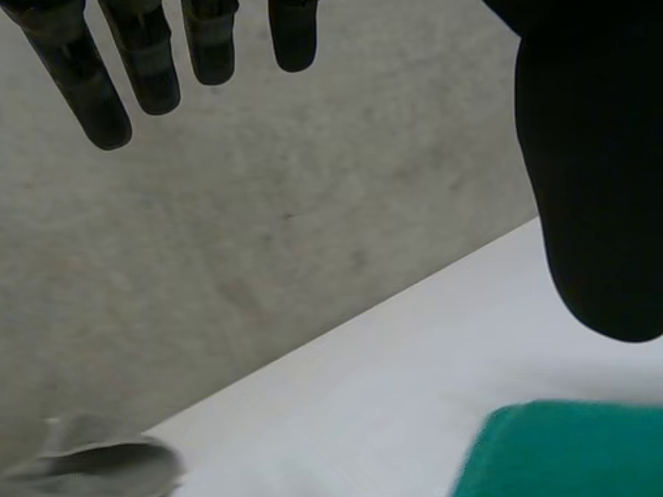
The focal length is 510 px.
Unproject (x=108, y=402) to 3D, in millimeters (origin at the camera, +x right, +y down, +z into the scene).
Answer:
(-265, 184, 594)

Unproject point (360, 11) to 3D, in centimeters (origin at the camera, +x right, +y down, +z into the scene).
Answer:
(4.2, -34.2, 74.1)

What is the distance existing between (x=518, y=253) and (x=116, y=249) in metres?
0.52

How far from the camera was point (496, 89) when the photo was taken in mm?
843

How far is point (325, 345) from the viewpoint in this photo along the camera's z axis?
2.158ft

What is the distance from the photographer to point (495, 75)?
33.14 inches

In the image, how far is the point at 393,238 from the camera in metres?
0.76

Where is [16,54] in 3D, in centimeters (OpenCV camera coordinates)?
(-35.3, -21.8, 55.7)

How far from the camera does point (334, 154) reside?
28.37 inches

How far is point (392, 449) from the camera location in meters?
0.37

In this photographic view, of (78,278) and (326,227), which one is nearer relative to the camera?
(78,278)

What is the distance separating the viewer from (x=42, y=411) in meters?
0.56

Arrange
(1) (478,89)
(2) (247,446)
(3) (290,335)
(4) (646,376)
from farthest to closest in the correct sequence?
(1) (478,89), (3) (290,335), (2) (247,446), (4) (646,376)

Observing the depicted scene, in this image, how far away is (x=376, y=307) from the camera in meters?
0.73

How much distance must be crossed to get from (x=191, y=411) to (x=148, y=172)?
0.969 ft

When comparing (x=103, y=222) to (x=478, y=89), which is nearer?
(x=103, y=222)

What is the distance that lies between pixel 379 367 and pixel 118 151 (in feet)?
1.29

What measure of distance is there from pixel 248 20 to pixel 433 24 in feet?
0.97

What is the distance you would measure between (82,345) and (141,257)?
12.2cm

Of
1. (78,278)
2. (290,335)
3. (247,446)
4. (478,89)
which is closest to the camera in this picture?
(247,446)

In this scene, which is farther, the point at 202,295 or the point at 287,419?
the point at 202,295

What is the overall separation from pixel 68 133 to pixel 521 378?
1.766ft

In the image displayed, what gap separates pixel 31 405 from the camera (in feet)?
1.84
